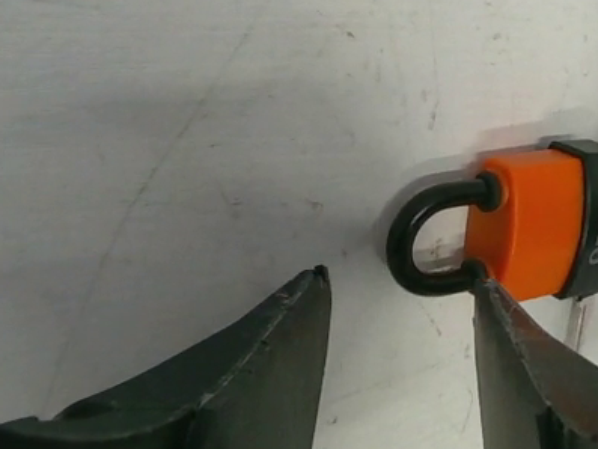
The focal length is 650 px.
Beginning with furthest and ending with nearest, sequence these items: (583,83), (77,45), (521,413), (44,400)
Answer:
(583,83)
(44,400)
(77,45)
(521,413)

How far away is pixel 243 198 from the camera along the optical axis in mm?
145

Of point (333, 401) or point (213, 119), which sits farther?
point (333, 401)

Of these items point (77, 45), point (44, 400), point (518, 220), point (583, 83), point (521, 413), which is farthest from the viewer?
point (583, 83)

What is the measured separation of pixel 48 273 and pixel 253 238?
1.60 inches

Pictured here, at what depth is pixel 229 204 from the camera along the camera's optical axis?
144mm

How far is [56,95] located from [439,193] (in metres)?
0.087

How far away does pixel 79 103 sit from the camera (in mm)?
123

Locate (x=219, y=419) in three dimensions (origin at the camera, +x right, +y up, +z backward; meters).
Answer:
(-0.009, -0.022, -0.078)

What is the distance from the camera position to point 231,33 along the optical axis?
0.130 m

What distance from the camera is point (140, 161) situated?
0.132m

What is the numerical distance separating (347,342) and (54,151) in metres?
0.087

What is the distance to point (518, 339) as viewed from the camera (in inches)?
3.84

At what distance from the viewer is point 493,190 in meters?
0.164

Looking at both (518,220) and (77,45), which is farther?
(518,220)

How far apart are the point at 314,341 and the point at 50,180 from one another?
5.7 centimetres

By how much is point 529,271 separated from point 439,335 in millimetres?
35

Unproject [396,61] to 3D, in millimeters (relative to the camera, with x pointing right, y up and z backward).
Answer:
(23, 38, -150)

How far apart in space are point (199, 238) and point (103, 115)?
0.032m

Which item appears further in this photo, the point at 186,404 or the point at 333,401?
the point at 333,401

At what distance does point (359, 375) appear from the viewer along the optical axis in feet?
0.592

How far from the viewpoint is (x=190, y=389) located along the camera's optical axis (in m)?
0.087

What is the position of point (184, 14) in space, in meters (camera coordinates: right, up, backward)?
(-0.020, 0.039, -0.125)
